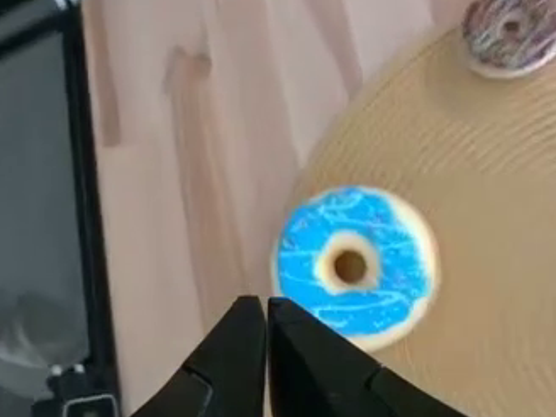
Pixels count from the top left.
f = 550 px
Find the real distance, not the image one, between the point at (155, 304) and the blue iced donut at (355, 265). No need to be exact.
Estimated: 0.13 meters.
the point at (531, 395) vs the point at (263, 322), which is further away
the point at (531, 395)
How far does the blue iced donut at (355, 265) lie from the point of view of this shot? No need to be exact.
Looks like 0.28 meters.
I want to know how far the point at (531, 395) is from the point at (163, 219). No need to be exact.
About 0.22 meters, straight-line.
What distance separates the point at (155, 304) from the camera? No need to be exact.
Its depth is about 0.34 meters.
From where the camera is, is the point at (163, 219) the more distant one compared to the point at (405, 165)? Answer yes or no.
Yes.
